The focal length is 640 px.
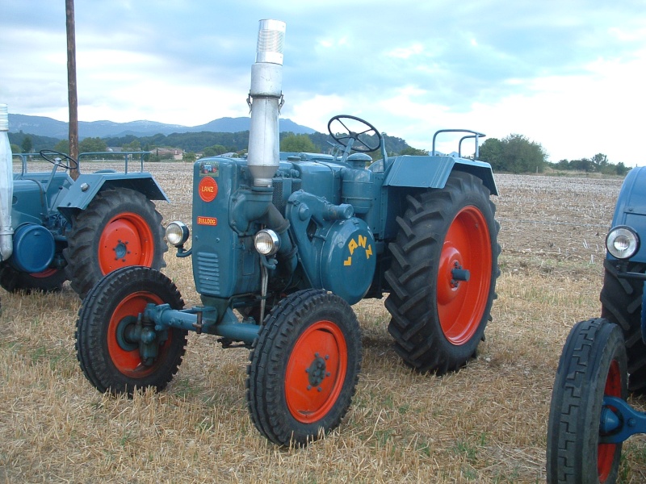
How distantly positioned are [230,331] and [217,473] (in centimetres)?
85

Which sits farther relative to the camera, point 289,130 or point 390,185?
point 289,130

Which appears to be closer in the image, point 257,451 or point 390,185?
point 257,451

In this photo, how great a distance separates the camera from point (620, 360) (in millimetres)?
2641

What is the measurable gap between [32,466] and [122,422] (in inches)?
21.2

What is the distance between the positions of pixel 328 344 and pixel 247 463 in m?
0.75

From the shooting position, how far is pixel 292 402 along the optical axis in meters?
3.23

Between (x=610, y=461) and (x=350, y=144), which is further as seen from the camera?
(x=350, y=144)

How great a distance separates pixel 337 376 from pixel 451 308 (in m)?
1.71

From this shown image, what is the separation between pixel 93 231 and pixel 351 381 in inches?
130

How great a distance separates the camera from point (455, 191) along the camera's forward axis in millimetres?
4445

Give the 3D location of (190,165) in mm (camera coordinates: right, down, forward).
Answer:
(-7439, -4300, 35906)

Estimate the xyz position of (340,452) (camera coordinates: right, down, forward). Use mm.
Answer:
(87, 1057, 3189)

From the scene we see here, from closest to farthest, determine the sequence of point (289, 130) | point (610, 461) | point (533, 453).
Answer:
point (610, 461) → point (533, 453) → point (289, 130)

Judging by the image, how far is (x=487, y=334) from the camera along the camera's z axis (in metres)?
5.51

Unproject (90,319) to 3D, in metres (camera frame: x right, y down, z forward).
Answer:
(-1.31, 0.44, 3.61)

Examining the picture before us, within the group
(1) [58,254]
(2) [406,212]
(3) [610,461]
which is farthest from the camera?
(1) [58,254]

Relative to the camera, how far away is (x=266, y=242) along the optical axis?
3.42 m

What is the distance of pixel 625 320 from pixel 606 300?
146 millimetres

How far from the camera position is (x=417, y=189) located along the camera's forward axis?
4.58m

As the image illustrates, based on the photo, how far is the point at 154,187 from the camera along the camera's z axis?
22.4 ft

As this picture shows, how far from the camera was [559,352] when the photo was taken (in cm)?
496

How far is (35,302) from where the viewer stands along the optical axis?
20.6ft
